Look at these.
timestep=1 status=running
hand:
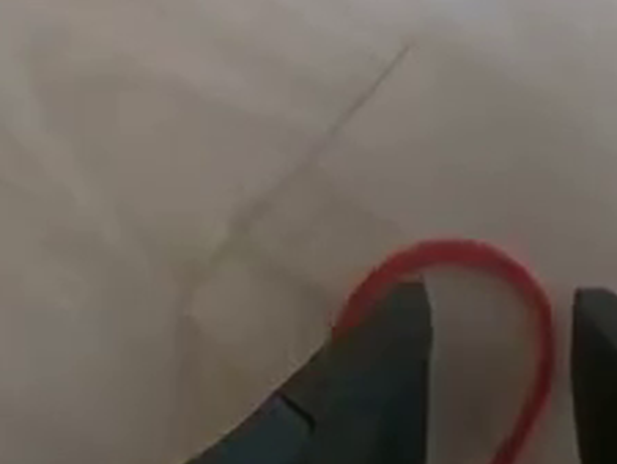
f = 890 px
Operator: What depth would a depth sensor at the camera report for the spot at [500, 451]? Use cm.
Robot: 11.8
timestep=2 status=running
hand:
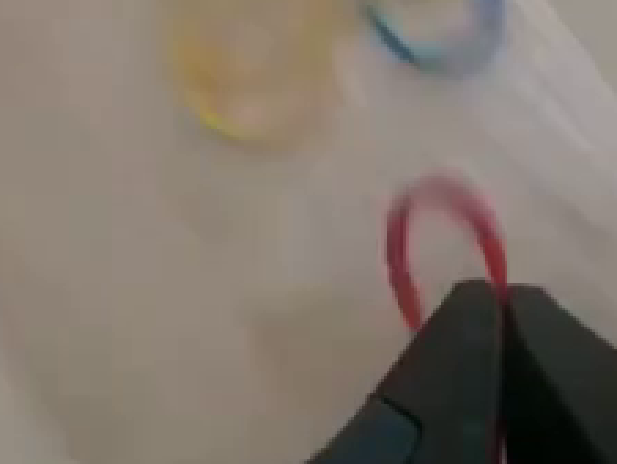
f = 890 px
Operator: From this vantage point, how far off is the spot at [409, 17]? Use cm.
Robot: 19.3
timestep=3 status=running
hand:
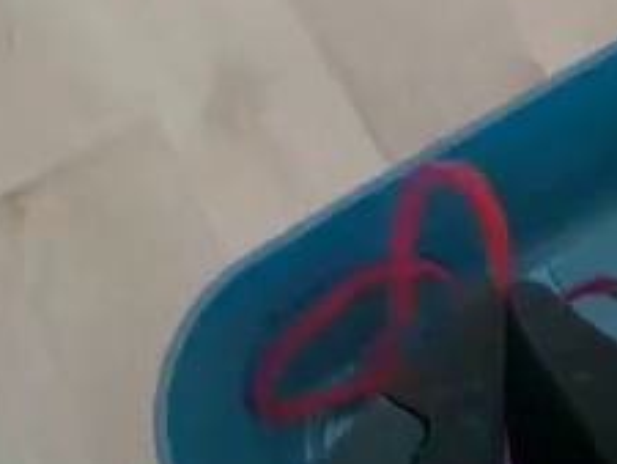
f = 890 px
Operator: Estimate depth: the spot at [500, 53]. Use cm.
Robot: 22.7
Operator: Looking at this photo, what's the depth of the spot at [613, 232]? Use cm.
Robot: 20.2
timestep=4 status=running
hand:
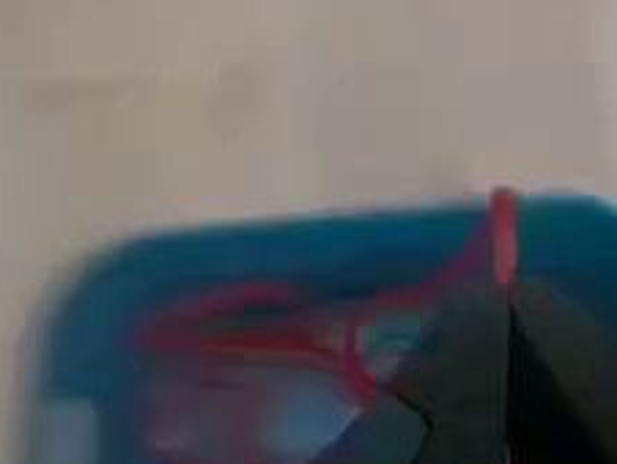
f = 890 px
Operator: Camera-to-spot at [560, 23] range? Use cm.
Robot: 28.7
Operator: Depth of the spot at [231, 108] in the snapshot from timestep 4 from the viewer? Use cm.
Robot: 29.5
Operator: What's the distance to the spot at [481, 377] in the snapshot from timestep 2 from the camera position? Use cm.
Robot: 7.9
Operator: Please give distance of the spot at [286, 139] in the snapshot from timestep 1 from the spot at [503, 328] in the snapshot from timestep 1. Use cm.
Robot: 3.8
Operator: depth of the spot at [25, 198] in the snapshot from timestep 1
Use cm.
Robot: 12.5
